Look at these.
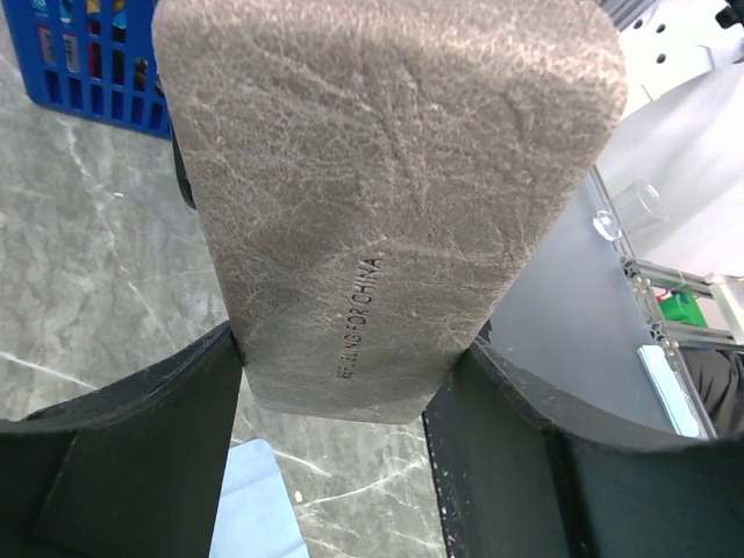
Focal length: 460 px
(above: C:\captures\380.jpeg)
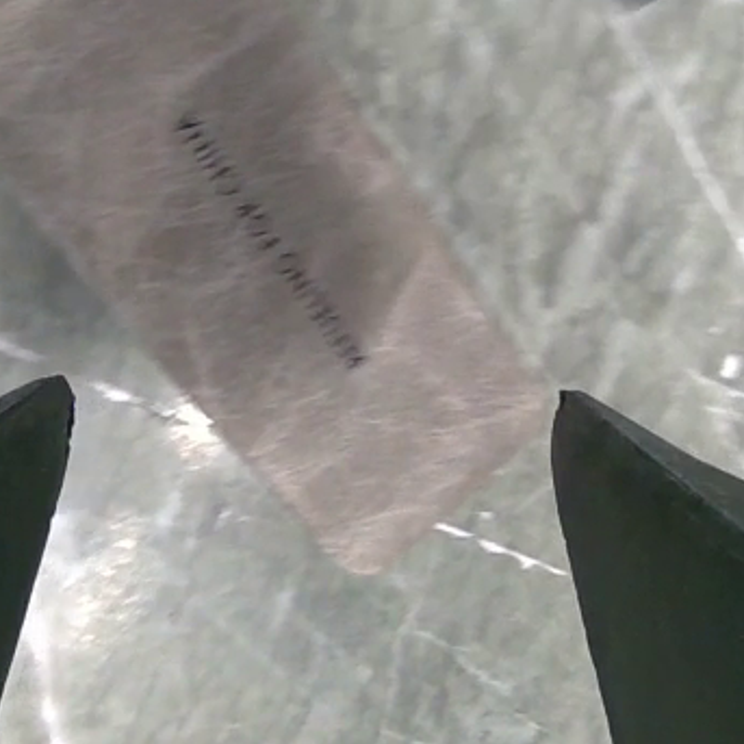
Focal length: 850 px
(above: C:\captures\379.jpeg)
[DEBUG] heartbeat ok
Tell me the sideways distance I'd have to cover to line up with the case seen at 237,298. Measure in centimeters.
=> left: 1.6cm
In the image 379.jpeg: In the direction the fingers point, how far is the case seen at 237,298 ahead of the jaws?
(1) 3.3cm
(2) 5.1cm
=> (1) 3.3cm
